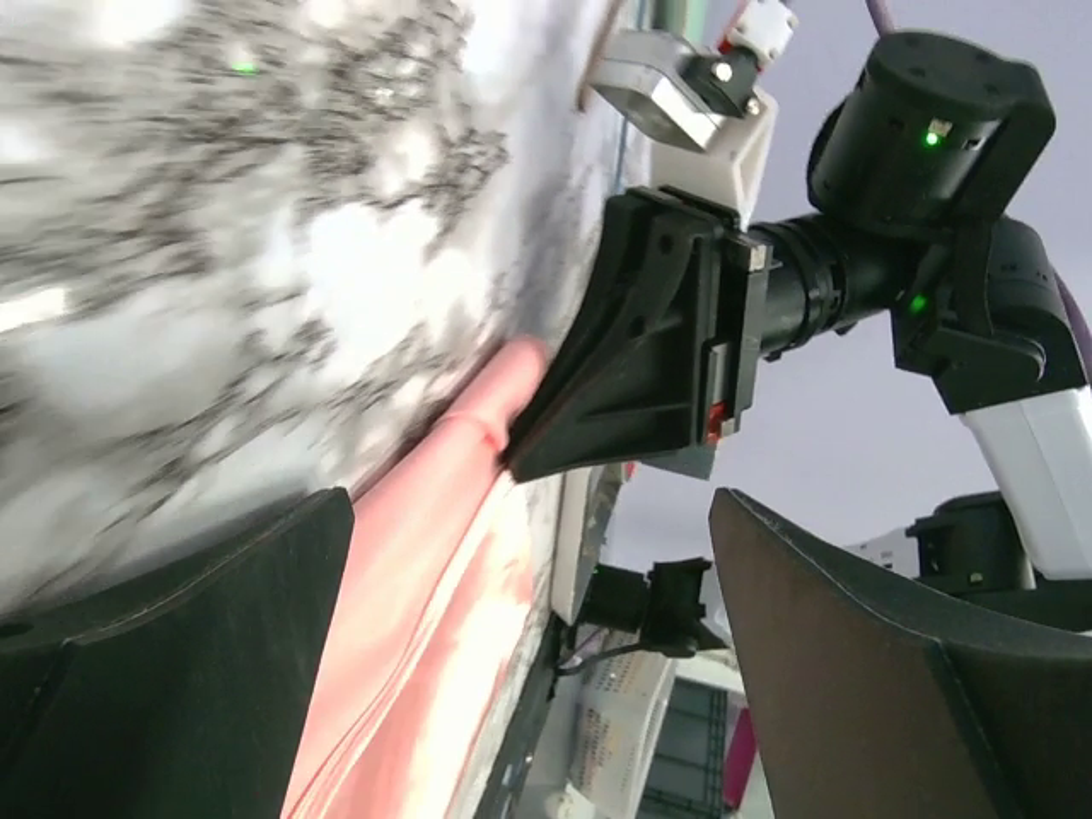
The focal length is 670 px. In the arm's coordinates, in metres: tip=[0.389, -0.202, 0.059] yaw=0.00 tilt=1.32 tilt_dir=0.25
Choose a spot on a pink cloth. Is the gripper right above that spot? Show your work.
Pink cloth: pixel (434, 601)
Where the gripper would land: (336, 468)
Offset right in the image: about 0.022 m
Offset up in the image: about -0.074 m
Image right, in the arm's axes = (cos(yaw), sin(yaw)) = (cos(0.00), sin(0.00)) = (1.000, 0.000)
Image up, in the arm's axes = (-sin(yaw), cos(yaw)) = (0.000, 1.000)
Move = offset right * image right + offset up * image up = 0.022 * (1.000, 0.000) + (-0.074) * (0.000, 1.000) = (0.022, -0.074) m
Target = tip + move = (0.389, -0.202) + (0.022, -0.074) = (0.411, -0.276) m
Length of the move = sqrt(0.022^2 + (-0.074)^2) = 0.077 m
Lined up (within 0.02 m)? 0.077 >= 0.02, so no
